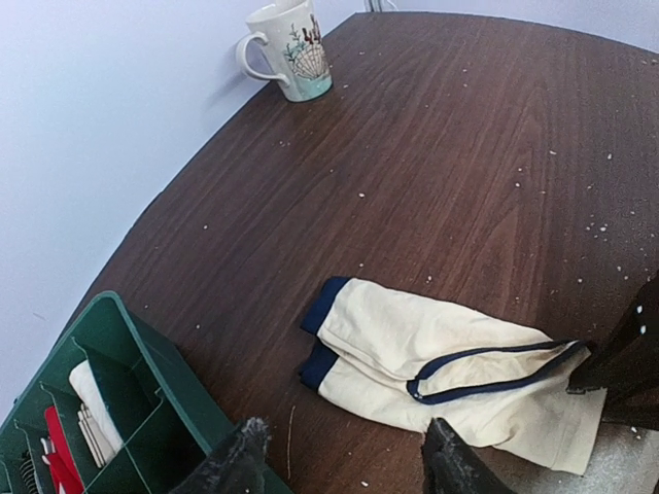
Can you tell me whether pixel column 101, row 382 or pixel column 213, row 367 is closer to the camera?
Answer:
pixel column 101, row 382
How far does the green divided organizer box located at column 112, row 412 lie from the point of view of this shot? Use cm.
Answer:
19.9 centimeters
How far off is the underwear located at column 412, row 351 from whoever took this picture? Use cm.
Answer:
22.9 centimeters
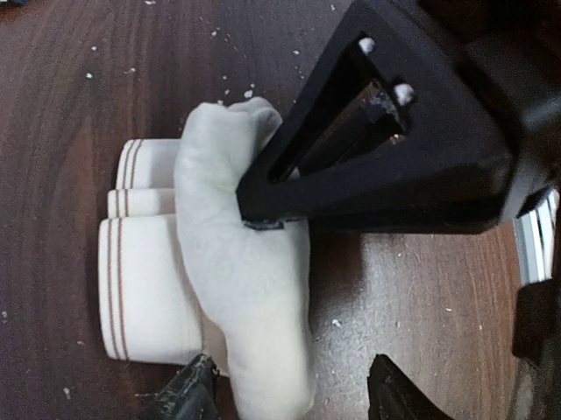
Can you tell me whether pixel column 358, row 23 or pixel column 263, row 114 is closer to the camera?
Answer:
pixel column 358, row 23
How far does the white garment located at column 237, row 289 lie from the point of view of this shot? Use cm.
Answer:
8.4 centimeters
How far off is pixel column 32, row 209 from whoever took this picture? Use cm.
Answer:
10.5 centimeters
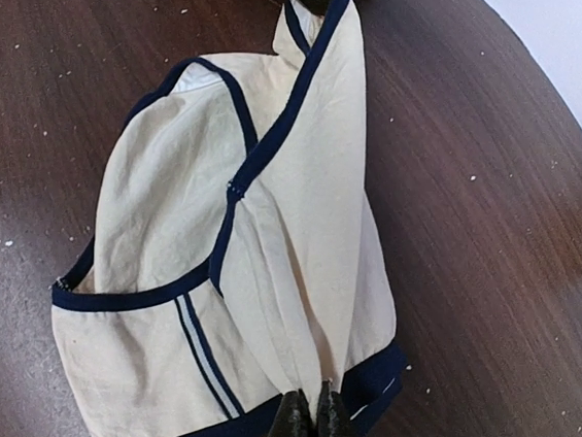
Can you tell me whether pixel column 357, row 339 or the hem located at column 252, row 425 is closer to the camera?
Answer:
the hem located at column 252, row 425
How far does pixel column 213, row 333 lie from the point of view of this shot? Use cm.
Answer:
15.4 centimeters
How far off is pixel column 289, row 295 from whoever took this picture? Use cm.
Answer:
14.7 centimeters
